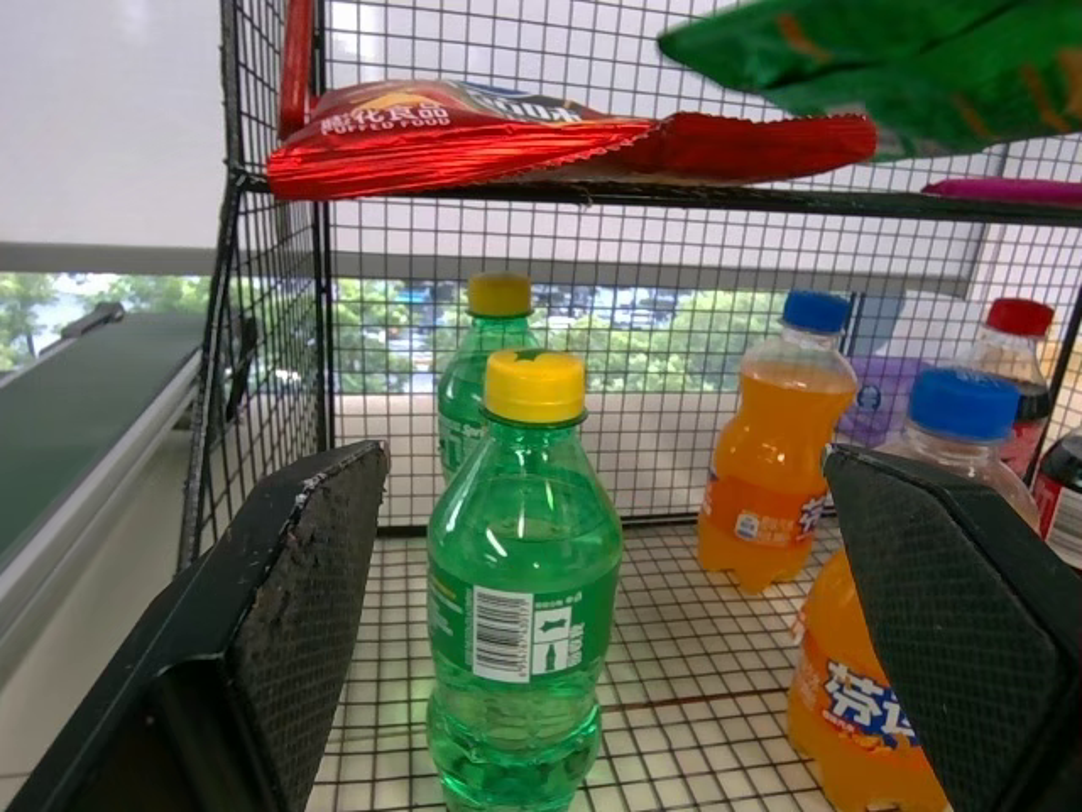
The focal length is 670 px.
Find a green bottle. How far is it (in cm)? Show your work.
Location: (524, 528)
Opposite edges: (430, 580), (617, 580)
Apparent size = 617 - 430 = 187 px
Actual size ≈ 5.7 cm
Depth = focal length * actual size / apparent size = 670 * 5.7 / 187 = 20.4 cm
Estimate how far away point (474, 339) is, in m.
0.317
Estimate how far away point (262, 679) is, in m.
0.061
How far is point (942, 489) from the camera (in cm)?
7.5
